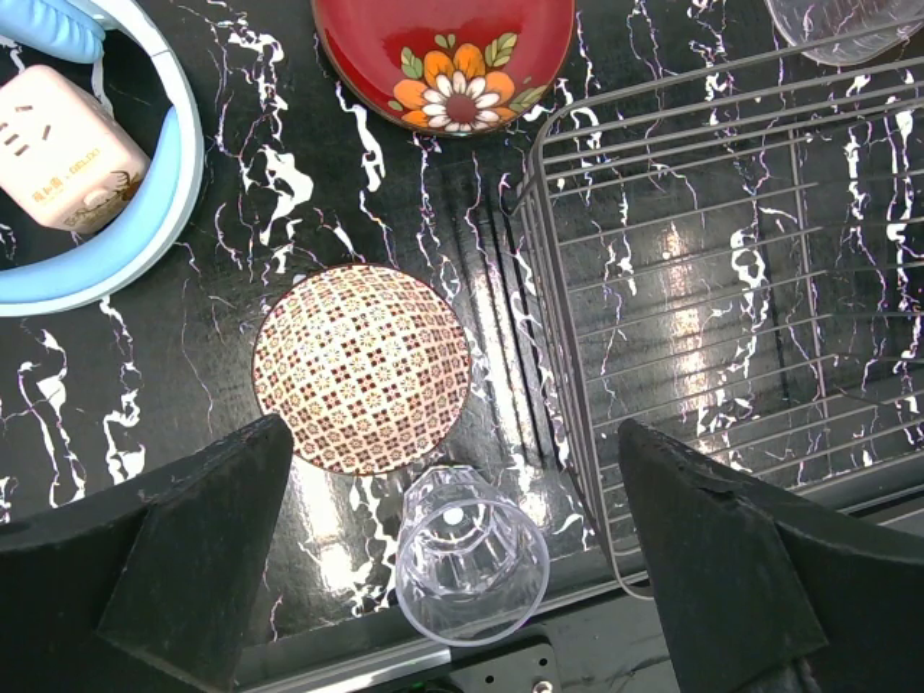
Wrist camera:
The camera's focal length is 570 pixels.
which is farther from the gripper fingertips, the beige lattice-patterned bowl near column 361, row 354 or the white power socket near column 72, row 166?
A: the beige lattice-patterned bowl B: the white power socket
B
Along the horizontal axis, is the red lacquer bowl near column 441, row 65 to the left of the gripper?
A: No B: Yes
B
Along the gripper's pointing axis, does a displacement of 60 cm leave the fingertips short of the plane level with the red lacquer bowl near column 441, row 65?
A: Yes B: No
B
